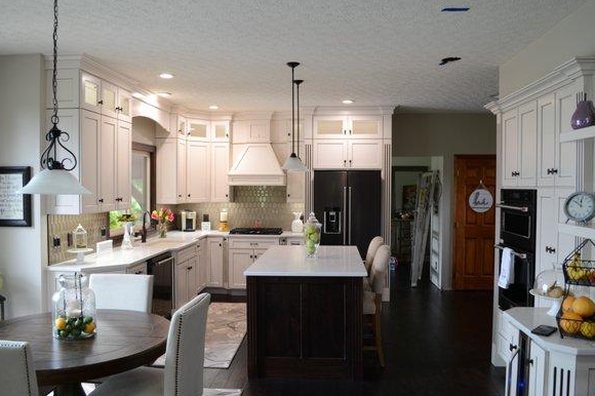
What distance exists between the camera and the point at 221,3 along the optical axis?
2834 mm

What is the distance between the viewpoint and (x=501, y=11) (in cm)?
295

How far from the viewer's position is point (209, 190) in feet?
22.2

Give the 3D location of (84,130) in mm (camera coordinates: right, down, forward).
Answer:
(-1896, -598, 4006)

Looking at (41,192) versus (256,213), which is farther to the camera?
(256,213)

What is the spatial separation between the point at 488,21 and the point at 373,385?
283cm

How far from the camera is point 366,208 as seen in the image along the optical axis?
20.1 ft

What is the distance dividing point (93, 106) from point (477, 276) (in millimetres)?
5828

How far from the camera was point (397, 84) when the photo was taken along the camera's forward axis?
195 inches

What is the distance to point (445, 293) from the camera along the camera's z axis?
22.3ft

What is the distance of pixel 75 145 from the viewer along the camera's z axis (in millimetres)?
3956

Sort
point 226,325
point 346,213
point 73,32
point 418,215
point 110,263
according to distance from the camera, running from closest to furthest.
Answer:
point 73,32 → point 110,263 → point 226,325 → point 346,213 → point 418,215

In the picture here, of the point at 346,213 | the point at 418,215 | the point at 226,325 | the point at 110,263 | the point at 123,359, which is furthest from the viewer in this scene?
the point at 418,215

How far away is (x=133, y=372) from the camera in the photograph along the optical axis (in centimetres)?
266

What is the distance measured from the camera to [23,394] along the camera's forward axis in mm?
1852

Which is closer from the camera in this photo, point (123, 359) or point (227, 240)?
point (123, 359)

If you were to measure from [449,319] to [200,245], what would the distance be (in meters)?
3.38

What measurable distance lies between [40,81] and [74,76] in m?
0.28

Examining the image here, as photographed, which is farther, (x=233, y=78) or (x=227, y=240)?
(x=227, y=240)

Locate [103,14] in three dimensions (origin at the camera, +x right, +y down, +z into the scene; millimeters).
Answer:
(-1295, -1220, 3002)

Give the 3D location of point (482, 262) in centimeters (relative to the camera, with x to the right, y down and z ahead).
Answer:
(285, 99, 696)

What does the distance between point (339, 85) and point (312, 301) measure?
2.52 metres

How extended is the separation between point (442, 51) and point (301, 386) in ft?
9.76
